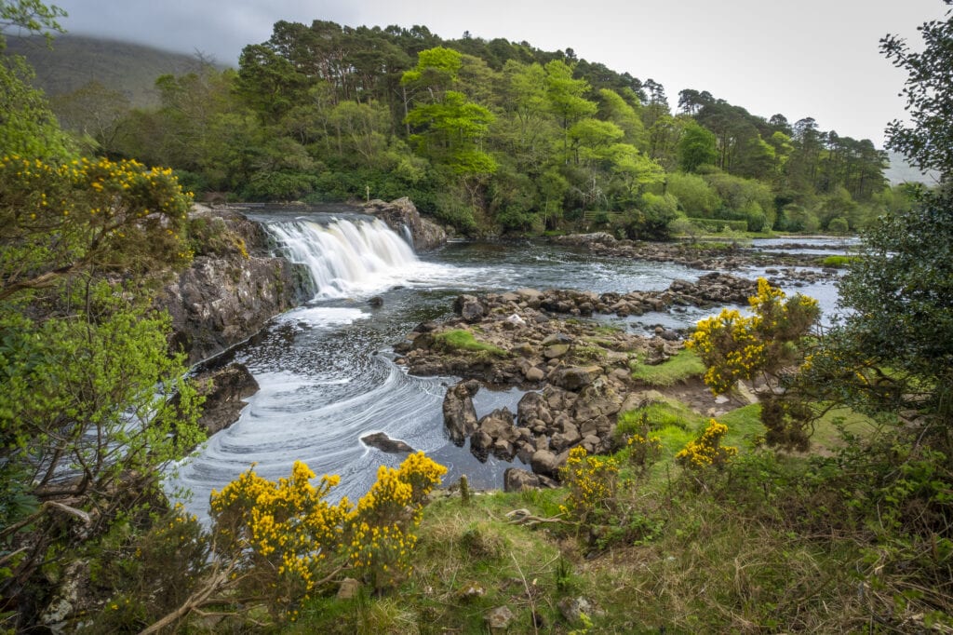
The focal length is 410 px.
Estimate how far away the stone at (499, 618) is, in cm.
354.7
